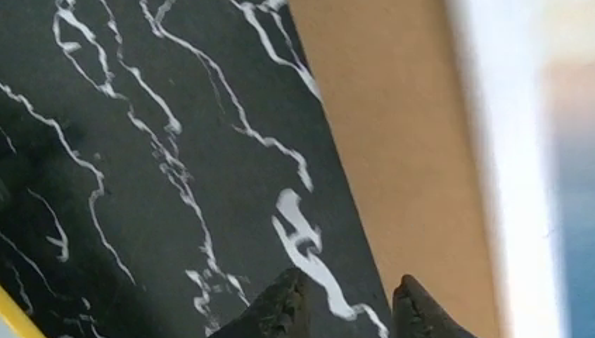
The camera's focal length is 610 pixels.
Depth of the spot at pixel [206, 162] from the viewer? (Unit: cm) 19.3
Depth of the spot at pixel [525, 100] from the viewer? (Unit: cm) 16.4
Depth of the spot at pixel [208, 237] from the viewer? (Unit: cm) 20.5
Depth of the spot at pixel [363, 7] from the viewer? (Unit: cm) 16.3
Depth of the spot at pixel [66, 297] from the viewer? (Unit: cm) 22.8
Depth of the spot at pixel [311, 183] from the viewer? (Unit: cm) 19.0
